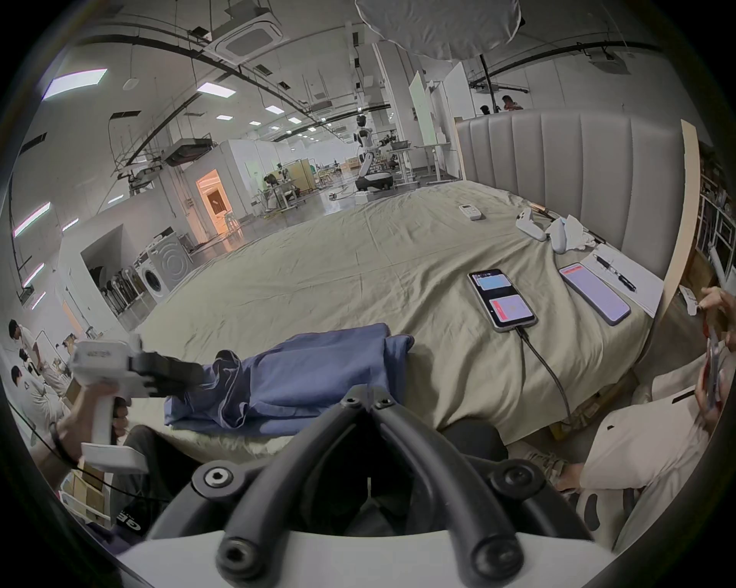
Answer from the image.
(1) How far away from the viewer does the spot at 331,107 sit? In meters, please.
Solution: Around 5.674 m
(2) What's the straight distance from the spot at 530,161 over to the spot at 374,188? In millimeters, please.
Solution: Around 3637 mm
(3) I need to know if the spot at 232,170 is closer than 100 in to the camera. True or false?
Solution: False
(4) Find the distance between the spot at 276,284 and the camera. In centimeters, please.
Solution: Around 57.5 cm
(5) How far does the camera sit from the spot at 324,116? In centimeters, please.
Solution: Around 582.7 cm
